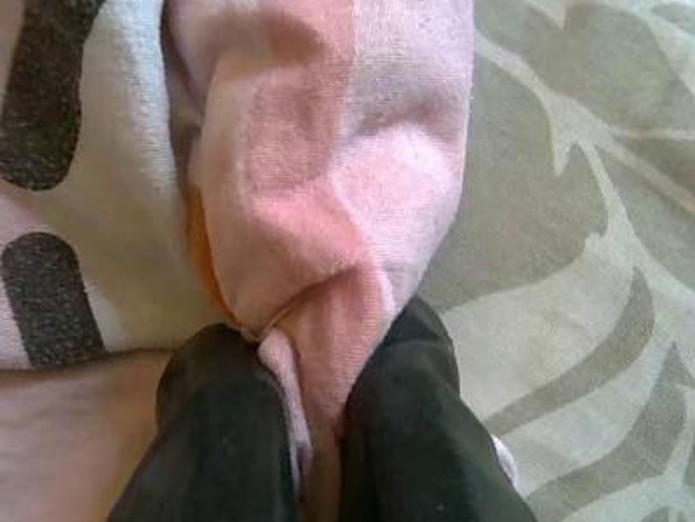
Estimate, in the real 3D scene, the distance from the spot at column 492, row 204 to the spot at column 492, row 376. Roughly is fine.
~3 cm
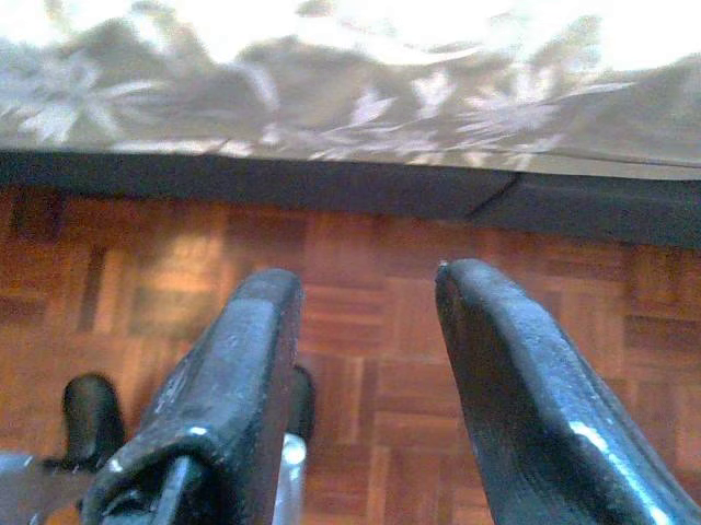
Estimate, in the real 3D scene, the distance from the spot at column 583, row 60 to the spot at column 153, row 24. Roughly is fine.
~32 cm
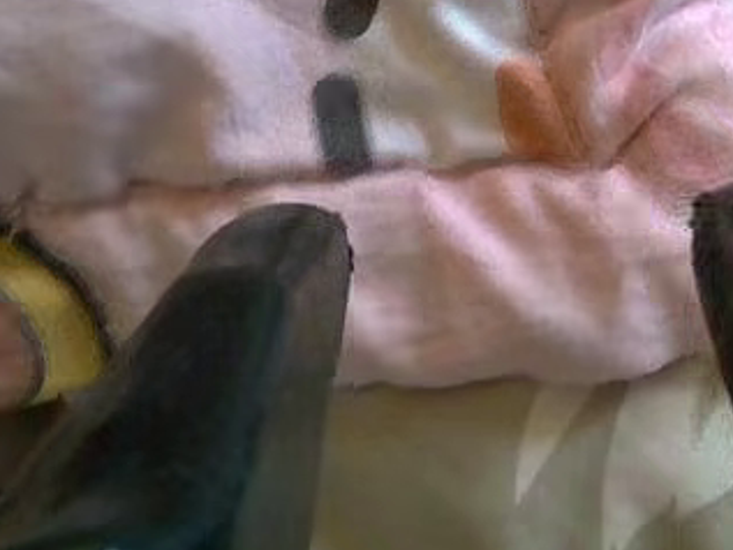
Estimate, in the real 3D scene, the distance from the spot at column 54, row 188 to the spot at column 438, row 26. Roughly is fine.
~9 cm
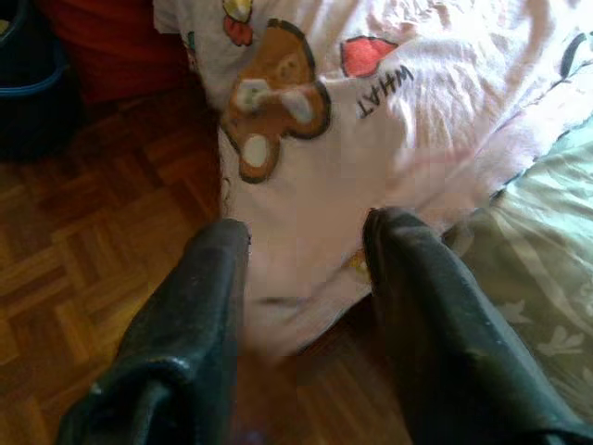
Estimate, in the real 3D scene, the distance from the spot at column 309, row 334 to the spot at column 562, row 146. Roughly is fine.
~37 cm
